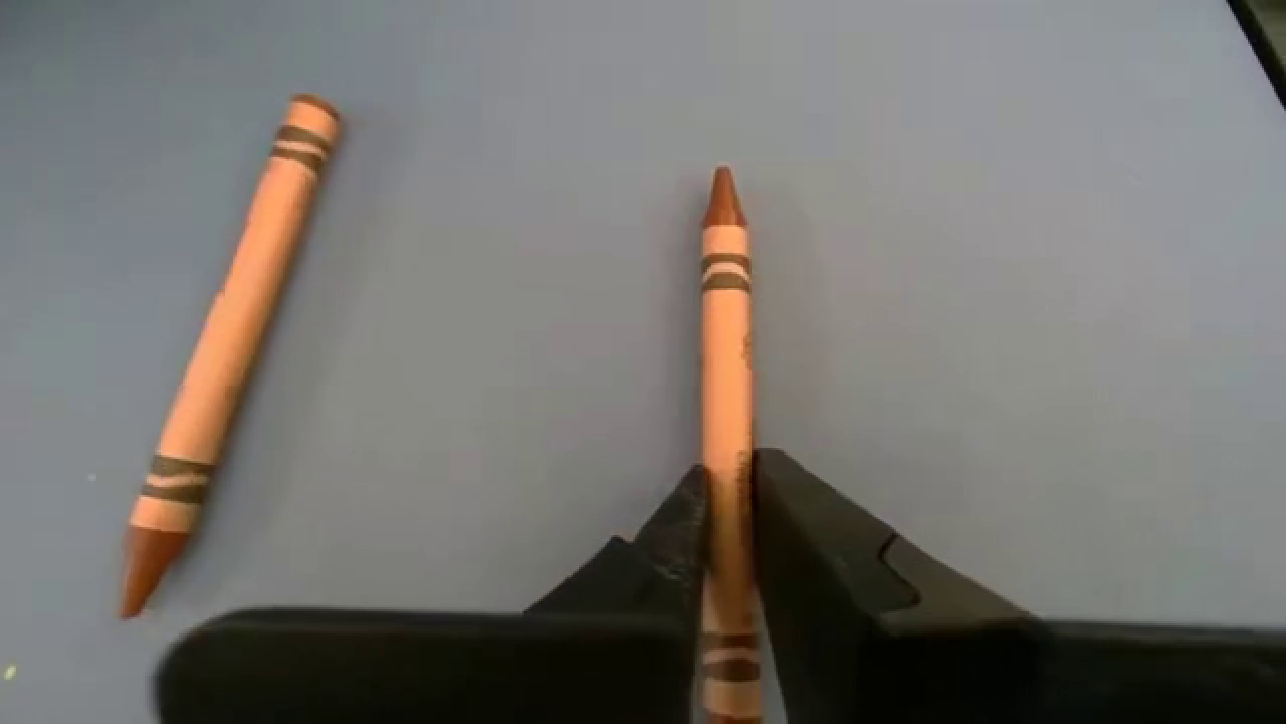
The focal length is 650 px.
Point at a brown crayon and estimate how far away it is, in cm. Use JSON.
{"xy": [167, 505], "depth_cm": 10.0}
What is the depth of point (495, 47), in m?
0.121
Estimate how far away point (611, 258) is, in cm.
11.1
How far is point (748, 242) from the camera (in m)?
0.109
